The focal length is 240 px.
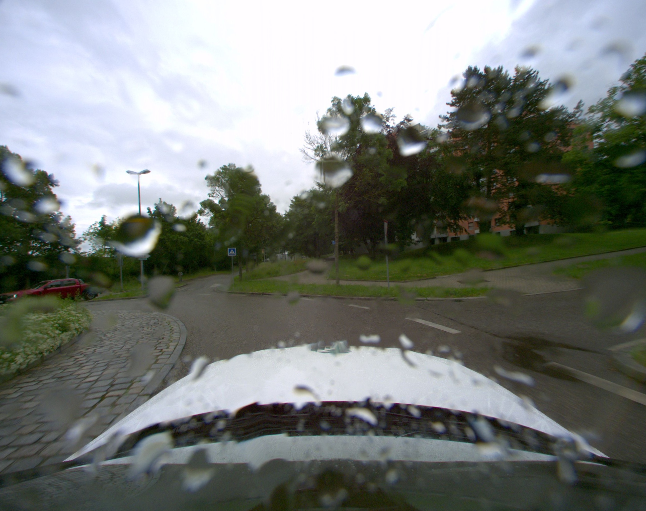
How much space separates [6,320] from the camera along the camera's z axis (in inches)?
164

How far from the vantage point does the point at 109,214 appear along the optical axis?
18983 mm

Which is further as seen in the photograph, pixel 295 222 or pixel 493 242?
pixel 295 222

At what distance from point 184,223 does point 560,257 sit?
148 ft

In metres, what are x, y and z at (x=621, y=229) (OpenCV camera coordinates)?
(44.00, -3.57, 36.23)

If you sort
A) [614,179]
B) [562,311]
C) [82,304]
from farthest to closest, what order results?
[614,179] → [82,304] → [562,311]

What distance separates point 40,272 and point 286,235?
31830 mm

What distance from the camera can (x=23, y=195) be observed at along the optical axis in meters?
17.4

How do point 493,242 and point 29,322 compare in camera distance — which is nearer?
point 29,322

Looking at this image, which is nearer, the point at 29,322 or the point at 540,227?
the point at 29,322

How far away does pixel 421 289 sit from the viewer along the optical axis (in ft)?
32.8

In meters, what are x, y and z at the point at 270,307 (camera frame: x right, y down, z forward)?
(-2.10, 1.94, 8.95)

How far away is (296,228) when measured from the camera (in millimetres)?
49162

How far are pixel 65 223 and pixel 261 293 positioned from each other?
88.8ft

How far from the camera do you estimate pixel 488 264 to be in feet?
49.3

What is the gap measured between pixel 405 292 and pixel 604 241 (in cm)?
2608

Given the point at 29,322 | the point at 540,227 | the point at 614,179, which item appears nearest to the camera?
the point at 29,322

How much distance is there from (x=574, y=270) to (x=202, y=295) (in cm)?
1998

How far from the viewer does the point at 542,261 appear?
1500 centimetres

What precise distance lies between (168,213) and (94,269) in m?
10.9

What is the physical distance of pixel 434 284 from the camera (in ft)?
37.7

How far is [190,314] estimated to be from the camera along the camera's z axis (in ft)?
26.9

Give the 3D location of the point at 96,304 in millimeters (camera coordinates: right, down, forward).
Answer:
(-6026, 1296, 6298)
